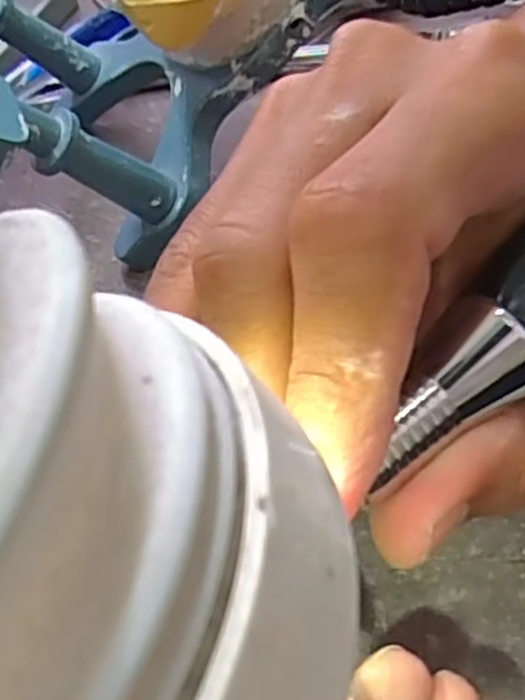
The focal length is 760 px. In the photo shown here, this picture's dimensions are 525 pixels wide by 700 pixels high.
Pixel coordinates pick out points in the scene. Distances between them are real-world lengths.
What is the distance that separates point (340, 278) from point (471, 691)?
67 millimetres

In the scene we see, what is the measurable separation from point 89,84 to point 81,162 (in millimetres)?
74

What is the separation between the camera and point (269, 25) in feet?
0.658

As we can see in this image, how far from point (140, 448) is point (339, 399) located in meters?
0.058

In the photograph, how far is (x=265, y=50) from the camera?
8.06 inches

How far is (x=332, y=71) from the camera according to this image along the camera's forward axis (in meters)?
0.135

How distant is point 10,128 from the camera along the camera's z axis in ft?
0.527

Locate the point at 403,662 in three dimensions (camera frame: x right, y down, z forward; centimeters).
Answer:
(2.1, 4.7, 11.4)

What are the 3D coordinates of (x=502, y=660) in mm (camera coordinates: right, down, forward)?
(49, 64, 158)

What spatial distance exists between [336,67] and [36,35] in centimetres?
13.7

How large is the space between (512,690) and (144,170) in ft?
0.496

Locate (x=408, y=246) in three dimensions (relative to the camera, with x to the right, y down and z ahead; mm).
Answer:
(19, -14, 104)

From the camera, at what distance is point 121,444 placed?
5.0 centimetres

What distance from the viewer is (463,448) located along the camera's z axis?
12.1 cm

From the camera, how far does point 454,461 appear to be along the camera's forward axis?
0.120m

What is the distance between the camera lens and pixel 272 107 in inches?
5.89

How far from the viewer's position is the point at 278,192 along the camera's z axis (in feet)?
0.387
